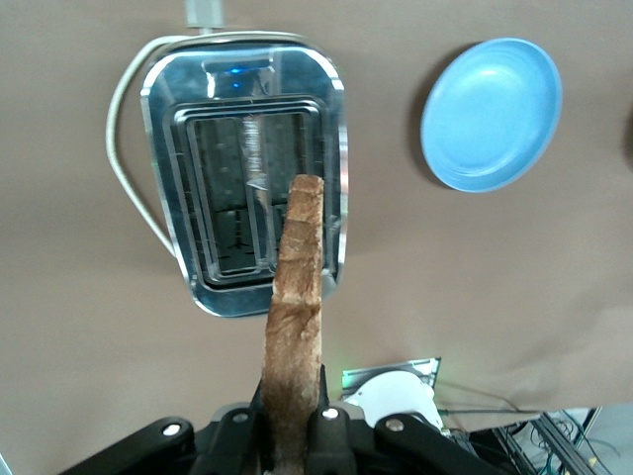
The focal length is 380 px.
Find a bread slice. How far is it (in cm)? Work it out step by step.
Location: (291, 375)
Edges: (267, 323), (320, 326)
Span in the image = sqrt((320 - 267)**2 + (326 - 323)**2) = 53 px
Real span ~ 1.8 cm
Distance = focal length * real span / span in the image = 380 * 1.8 / 53 = 12.9 cm
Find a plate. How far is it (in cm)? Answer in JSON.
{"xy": [493, 106], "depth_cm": 51.1}
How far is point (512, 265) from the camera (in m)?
0.666
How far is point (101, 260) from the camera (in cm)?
50.4
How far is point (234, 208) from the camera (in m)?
0.319
